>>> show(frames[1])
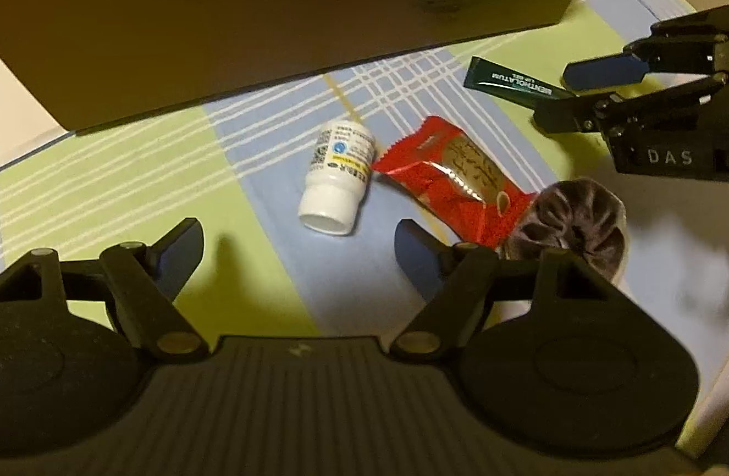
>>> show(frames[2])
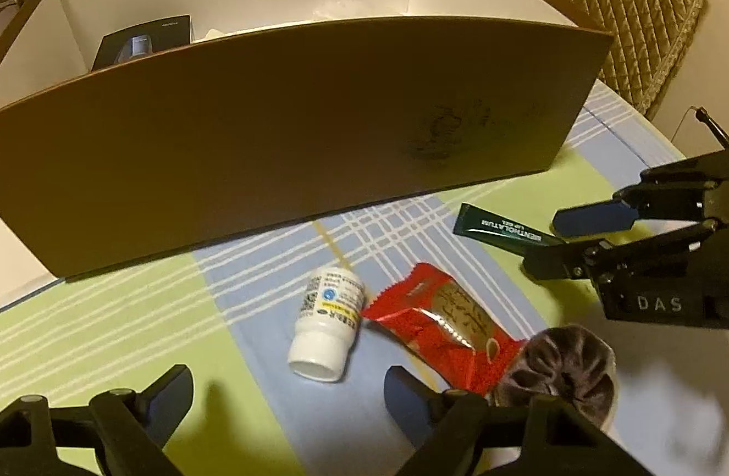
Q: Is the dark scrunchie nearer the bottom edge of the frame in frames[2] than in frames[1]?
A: yes
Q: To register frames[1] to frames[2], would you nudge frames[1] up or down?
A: down
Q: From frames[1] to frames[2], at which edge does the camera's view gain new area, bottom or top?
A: top
